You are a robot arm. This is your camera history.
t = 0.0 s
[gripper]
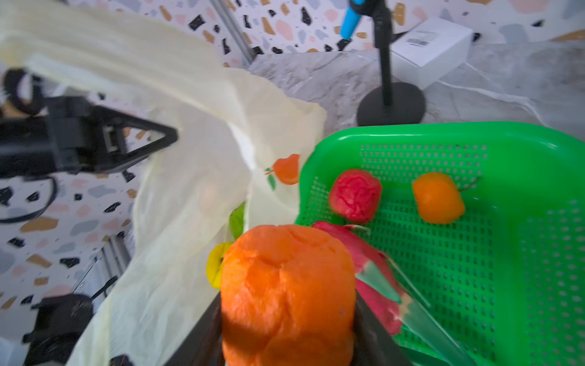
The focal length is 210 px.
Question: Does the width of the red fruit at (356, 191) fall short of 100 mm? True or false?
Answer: True.

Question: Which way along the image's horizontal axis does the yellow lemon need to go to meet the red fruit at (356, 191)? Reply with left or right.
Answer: Right.

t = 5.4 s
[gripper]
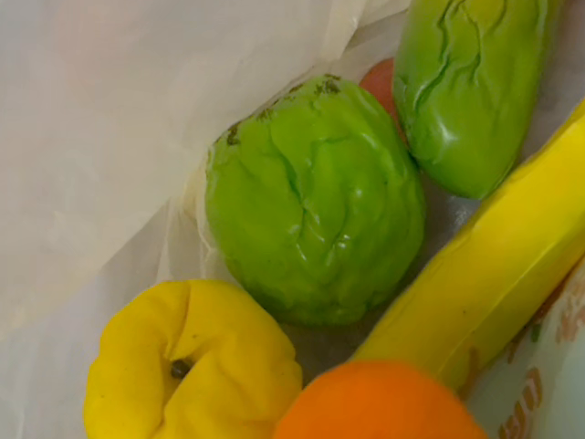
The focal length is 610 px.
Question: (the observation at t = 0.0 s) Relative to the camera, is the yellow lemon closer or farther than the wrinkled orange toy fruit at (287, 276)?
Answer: Farther.

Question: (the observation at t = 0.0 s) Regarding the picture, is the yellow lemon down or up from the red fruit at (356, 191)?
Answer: Down.

